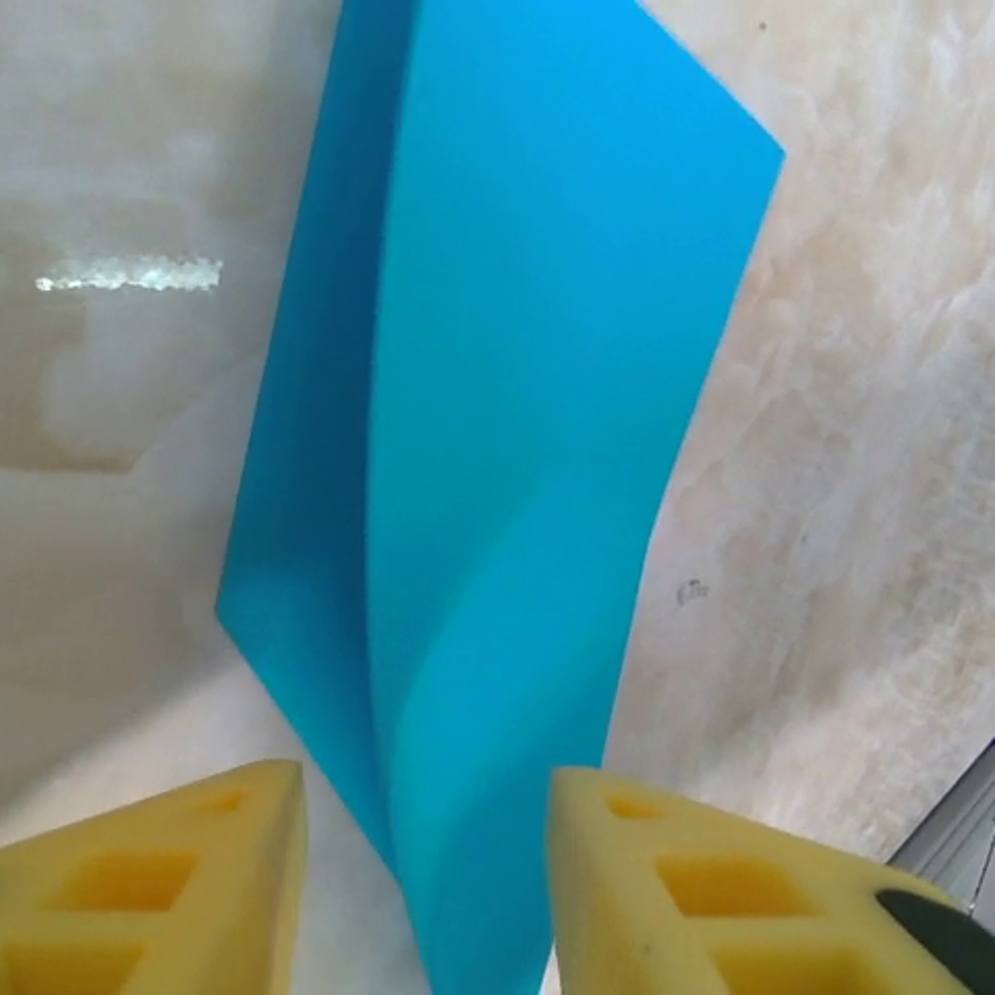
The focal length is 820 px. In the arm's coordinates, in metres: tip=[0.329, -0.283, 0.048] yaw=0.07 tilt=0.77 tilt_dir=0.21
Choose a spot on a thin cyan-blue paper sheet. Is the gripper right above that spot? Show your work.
Thin cyan-blue paper sheet: at (539, 191)
Going straight down, the gripper lands at: (296, 705)
Error right in the image ~ 0.037 m
Error up in the image ~ 0.067 m
Image right, in the arm's axes = (cos(yaw), sin(yaw)) = (cos(0.07), sin(0.07)) = (0.998, 0.070)
Image up, in the arm's axes = (-sin(yaw), cos(yaw)) = (-0.070, 0.998)
Move = error right * image right + error up * image up = 0.037 * (0.998, 0.070) + 0.067 * (-0.070, 0.998) = (0.032, 0.069) m
Goal = tip + move = (0.329, -0.283) + (0.032, 0.069) = (0.361, -0.214) m
Distance to move = sqrt(0.032**2 + 0.069**2) = 0.076 m
Lined up (within 0.02 m)? 0.076 >= 0.02, so no
